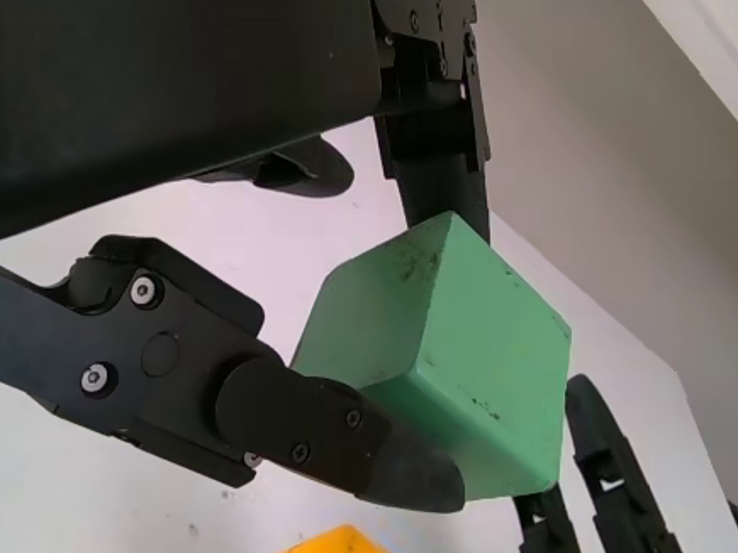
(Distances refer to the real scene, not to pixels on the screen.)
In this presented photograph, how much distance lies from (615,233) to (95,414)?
2.483 feet

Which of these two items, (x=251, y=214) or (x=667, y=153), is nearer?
(x=251, y=214)

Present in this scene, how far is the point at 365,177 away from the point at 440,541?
1.014 feet

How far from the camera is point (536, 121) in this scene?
2.154 ft

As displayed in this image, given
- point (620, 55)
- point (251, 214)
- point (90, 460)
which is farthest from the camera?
point (620, 55)

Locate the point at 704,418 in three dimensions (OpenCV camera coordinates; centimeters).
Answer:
(51.0, 21.5, 105.3)

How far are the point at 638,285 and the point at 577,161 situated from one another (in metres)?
0.223

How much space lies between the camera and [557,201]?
0.734 m

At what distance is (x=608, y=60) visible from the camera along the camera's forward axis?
598 mm

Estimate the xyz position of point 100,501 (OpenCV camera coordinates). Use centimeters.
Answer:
(-10.3, 8.7, 25.1)

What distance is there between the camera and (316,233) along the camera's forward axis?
473 mm

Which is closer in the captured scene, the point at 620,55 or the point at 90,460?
the point at 90,460

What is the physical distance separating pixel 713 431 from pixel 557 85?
2.362 feet

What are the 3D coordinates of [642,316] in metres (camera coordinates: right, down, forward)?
(0.347, 0.050, 0.874)

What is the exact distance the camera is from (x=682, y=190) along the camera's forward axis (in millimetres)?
715

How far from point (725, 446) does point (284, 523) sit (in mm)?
1019

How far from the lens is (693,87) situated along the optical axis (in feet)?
2.026

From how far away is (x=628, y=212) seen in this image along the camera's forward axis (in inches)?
29.19

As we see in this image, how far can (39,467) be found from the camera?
0.240 m

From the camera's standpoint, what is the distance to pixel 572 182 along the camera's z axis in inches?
28.10

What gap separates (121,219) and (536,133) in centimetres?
45.6

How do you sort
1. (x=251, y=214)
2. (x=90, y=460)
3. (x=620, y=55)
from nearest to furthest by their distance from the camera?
1. (x=90, y=460)
2. (x=251, y=214)
3. (x=620, y=55)
